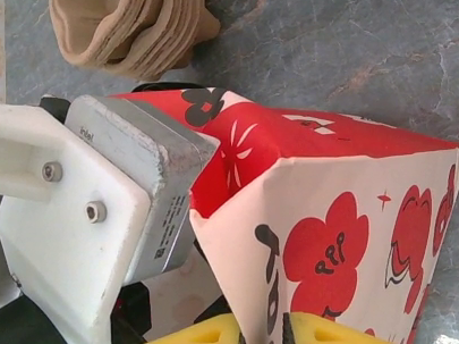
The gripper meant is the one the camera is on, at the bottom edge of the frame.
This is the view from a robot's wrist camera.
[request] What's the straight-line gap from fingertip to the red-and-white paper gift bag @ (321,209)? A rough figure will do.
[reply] Roughly 4 centimeters
